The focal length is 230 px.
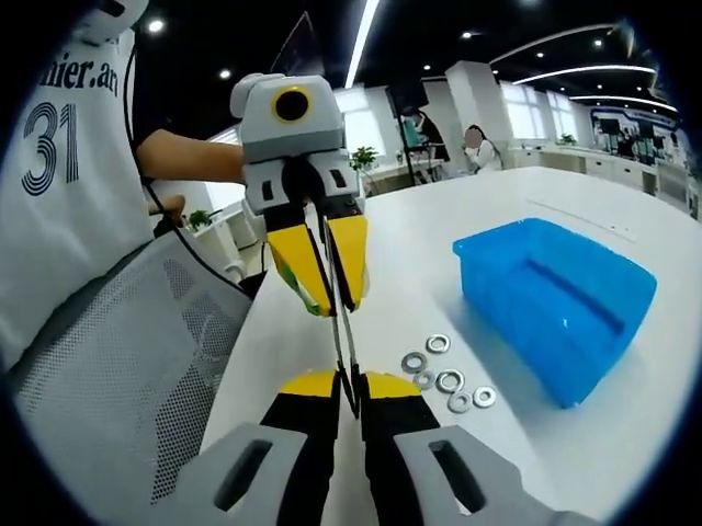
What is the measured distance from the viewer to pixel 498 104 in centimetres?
281.2

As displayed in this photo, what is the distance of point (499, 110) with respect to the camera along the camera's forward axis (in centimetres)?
285.5

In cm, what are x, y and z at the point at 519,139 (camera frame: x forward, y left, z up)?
(322.5, -334.4, 258.8)

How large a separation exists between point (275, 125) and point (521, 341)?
8.88 inches

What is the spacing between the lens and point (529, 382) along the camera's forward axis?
0.103 m

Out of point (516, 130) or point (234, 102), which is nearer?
point (234, 102)

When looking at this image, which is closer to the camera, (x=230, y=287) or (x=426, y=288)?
(x=426, y=288)

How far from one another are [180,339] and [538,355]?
0.329 meters

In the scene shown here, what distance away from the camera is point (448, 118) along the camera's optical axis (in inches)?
140.00

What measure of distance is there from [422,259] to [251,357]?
233 mm

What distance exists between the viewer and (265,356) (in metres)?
0.200

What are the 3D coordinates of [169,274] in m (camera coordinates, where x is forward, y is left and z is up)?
(0.226, 0.230, -0.007)

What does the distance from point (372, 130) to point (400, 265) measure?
4.254m

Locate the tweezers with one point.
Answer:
[338,313]

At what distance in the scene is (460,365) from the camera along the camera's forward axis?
139 mm

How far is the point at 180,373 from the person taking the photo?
18.1 centimetres

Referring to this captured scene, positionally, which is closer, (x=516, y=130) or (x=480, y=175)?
(x=480, y=175)

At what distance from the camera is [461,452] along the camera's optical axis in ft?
0.142
